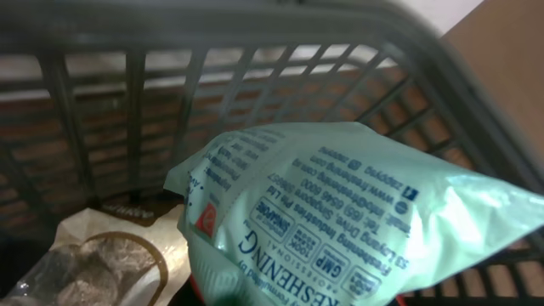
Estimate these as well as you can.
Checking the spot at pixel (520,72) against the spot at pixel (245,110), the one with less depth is the spot at pixel (245,110).
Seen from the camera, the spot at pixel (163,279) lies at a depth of 23 centimeters.
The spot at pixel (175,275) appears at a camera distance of 23 centimeters.
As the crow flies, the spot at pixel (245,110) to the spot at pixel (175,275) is 15 centimeters.
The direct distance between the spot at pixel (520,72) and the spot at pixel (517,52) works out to 5 centimeters.
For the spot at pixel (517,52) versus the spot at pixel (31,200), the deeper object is the spot at pixel (517,52).
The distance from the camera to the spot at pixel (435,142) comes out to 26 centimeters.
